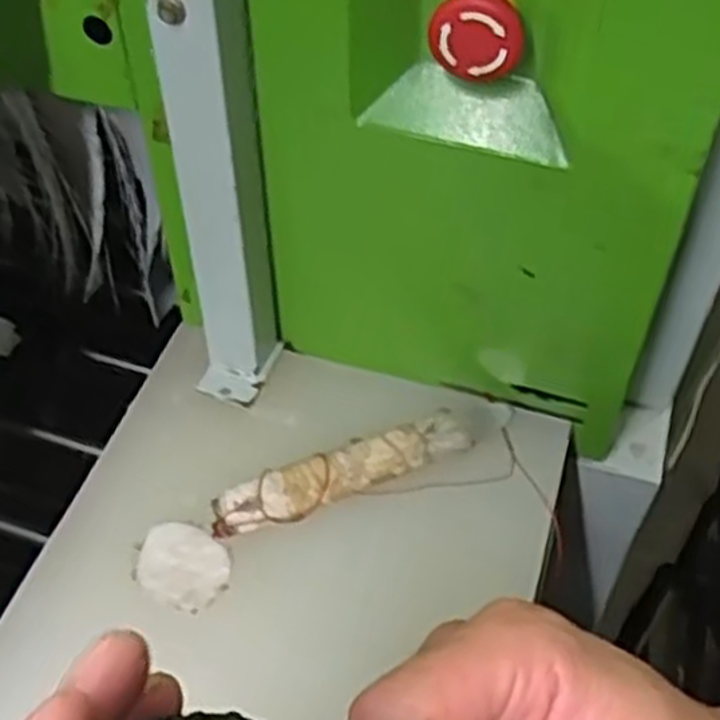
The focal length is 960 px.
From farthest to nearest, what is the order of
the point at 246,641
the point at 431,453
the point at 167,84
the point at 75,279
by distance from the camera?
1. the point at 75,279
2. the point at 431,453
3. the point at 246,641
4. the point at 167,84

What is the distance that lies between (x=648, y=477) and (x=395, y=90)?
0.266 metres

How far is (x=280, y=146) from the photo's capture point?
448 millimetres

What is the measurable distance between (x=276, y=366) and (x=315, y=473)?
90mm

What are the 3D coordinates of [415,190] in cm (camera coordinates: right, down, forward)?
(2.6, -7.9, 44.6)

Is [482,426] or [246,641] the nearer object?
[246,641]

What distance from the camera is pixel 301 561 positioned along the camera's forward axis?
0.477m

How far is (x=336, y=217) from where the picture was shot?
1.554ft

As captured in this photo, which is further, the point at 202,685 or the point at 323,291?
the point at 323,291

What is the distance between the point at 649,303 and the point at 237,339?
0.215 meters

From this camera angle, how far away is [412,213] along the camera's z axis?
45.7cm

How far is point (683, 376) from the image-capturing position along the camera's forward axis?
556 millimetres

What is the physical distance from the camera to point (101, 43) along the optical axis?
0.436 meters

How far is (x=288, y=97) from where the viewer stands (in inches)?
16.60

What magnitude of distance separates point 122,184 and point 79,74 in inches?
4.17

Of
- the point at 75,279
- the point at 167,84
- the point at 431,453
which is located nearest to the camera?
the point at 167,84

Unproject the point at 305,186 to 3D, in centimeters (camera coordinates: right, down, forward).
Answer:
(-2.6, -8.4, 46.4)

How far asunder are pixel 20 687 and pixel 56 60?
287 millimetres

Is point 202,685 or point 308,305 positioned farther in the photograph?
point 308,305

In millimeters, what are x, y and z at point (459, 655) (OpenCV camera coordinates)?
(24, 70, 232)

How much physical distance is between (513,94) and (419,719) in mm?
272

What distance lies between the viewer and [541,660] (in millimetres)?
239

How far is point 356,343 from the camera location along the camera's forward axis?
0.541m
